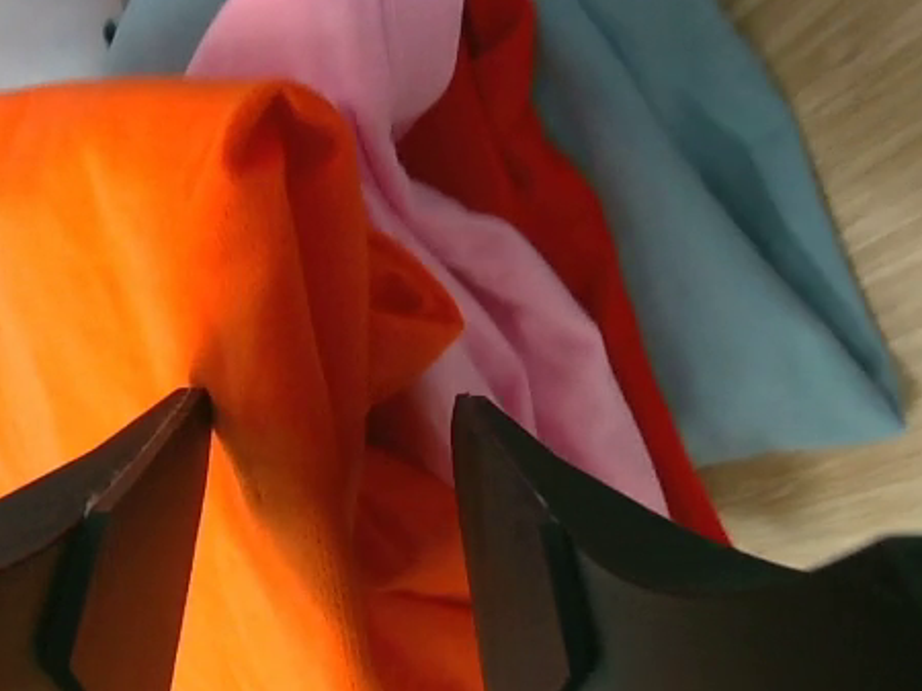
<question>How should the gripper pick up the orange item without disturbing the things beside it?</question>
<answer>Pinch a raised fold and lift slowly.</answer>
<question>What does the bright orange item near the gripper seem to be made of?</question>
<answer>It seems to be made of soft, thin fabric.</answer>
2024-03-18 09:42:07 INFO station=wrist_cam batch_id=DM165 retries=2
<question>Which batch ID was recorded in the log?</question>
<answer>The recorded batch ID was DM165.</answer>
<question>What is the depth value of the spot at (648, 72) in cm?</question>
<answer>18.9 centimeters</answer>
<question>Relative to the gripper, how far over to the left or right is the spot at (648, 72) in cm?</question>
<answer>7.5 centimeters to the right</answer>
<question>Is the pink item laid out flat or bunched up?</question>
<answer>It is bunched up, with loose folds running along it.</answer>
